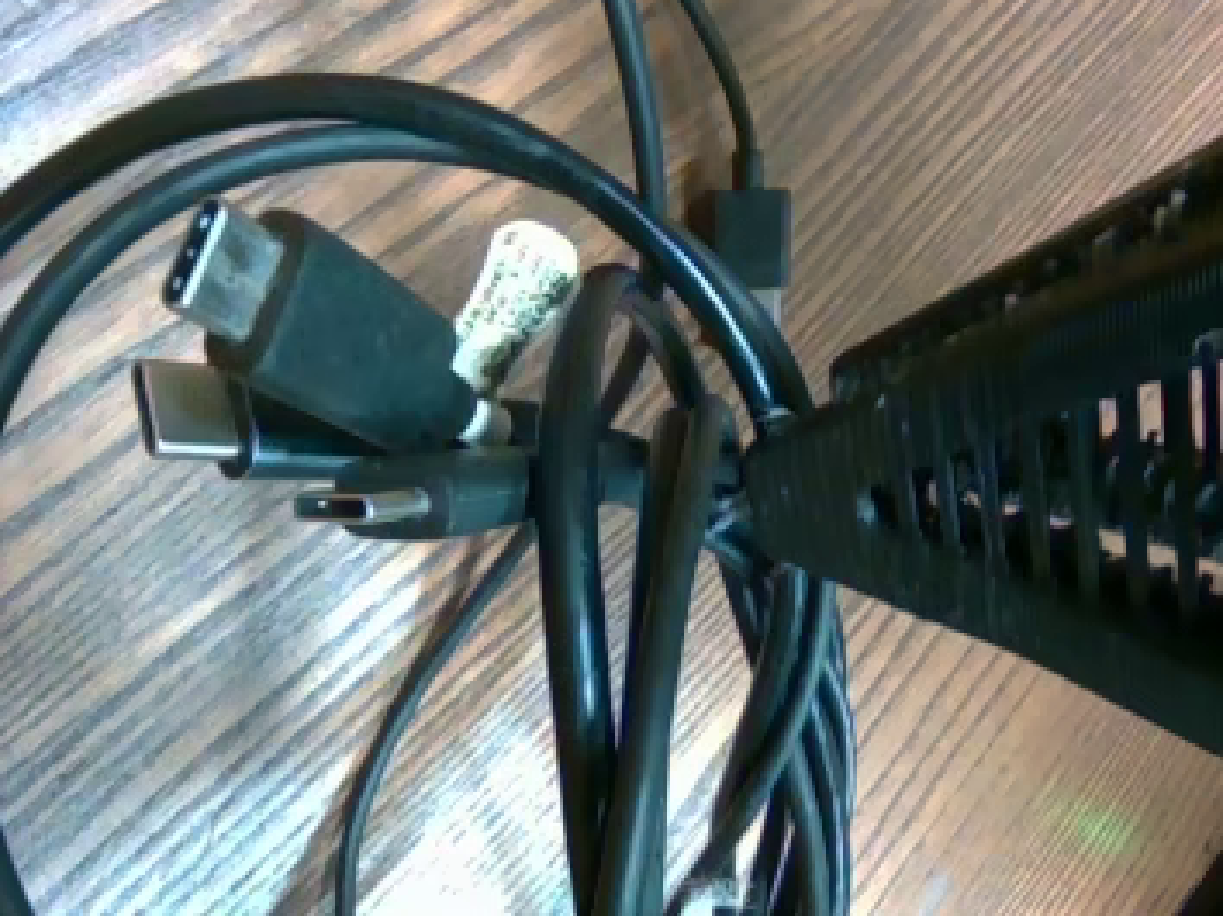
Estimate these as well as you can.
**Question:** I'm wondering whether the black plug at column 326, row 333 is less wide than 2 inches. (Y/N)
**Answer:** Y.

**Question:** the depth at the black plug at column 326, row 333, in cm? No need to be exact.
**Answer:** I'd say 13 centimetres.

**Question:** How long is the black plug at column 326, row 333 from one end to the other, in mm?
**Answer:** It measures roughly 43 millimetres.

